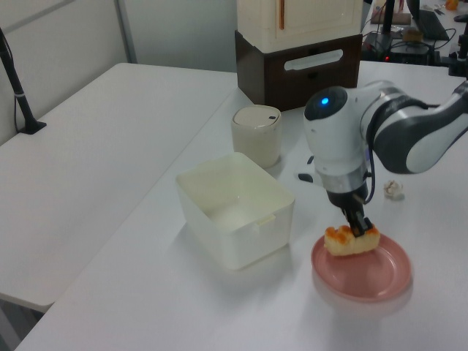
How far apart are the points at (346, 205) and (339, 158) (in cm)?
13.0
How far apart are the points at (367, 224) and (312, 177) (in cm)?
14.2
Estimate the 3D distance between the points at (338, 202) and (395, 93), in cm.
22.4
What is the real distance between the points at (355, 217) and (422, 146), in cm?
23.7
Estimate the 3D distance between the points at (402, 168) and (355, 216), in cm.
19.6
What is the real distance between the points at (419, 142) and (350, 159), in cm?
12.6
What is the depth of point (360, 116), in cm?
71.1
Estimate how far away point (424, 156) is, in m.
0.641
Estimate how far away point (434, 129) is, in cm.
63.4
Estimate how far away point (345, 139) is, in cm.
69.8
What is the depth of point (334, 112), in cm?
67.2
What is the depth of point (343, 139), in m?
0.696
